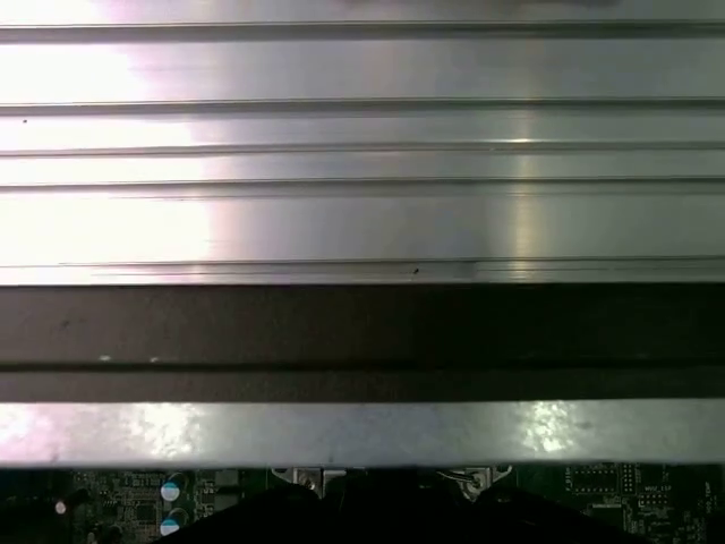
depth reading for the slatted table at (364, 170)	21.4 centimetres
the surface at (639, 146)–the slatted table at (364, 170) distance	13.2 centimetres
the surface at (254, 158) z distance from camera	21.4 centimetres
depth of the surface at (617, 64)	20.9 centimetres
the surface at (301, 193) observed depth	21.6 centimetres
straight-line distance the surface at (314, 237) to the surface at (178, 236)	6.5 centimetres
